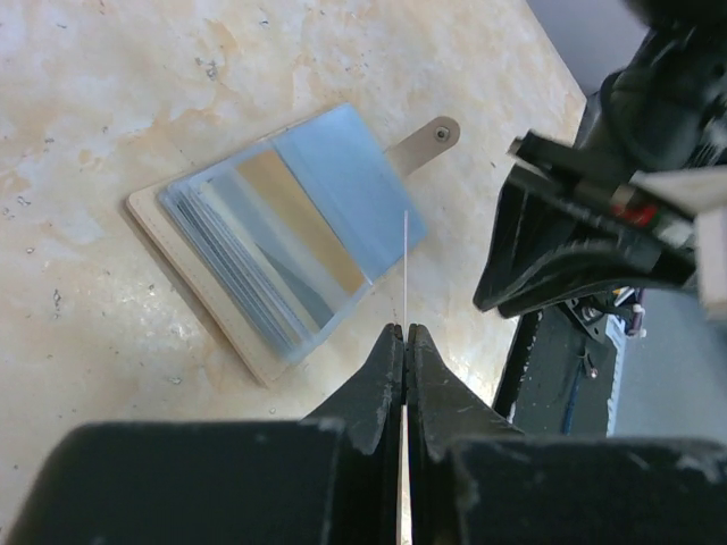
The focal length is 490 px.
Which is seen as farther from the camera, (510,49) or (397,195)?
(510,49)

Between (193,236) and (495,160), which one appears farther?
(495,160)

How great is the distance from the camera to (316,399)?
0.813 ft

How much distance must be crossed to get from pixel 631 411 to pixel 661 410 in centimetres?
7.7

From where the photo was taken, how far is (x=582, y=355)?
1.354 ft

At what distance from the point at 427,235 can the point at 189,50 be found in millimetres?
178

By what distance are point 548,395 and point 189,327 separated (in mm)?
276

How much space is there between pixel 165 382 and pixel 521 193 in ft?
0.630

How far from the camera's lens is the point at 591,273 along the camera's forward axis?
9.56 inches

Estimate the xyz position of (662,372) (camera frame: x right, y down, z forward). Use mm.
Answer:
(335, 112, 519)

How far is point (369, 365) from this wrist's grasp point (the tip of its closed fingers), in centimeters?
4.3

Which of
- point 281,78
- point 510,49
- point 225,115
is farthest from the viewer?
point 510,49

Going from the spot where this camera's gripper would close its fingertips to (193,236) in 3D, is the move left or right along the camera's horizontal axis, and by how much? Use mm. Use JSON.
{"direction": "left", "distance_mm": 86}

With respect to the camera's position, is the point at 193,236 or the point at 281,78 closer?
the point at 193,236

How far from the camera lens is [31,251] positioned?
190mm

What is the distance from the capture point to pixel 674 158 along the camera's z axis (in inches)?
7.84

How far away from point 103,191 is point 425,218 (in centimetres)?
19.8

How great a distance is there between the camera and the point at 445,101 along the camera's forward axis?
15.61 inches

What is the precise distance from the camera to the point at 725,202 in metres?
0.163

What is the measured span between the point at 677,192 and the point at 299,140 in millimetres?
189

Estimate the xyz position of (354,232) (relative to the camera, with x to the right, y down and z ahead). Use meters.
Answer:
(-0.004, -0.023, 0.282)

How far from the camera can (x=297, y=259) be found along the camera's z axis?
24.1 centimetres

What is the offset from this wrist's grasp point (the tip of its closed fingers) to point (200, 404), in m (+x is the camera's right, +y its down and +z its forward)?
(-0.081, 0.036, 0.064)

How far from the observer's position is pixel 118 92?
0.228m

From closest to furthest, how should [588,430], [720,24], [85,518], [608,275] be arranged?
[85,518] → [720,24] → [608,275] → [588,430]

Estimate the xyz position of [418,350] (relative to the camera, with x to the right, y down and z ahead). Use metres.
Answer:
(0.013, 0.018, 0.116)

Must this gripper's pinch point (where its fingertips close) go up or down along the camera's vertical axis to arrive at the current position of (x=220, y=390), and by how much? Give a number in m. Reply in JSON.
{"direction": "down", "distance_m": 0.032}
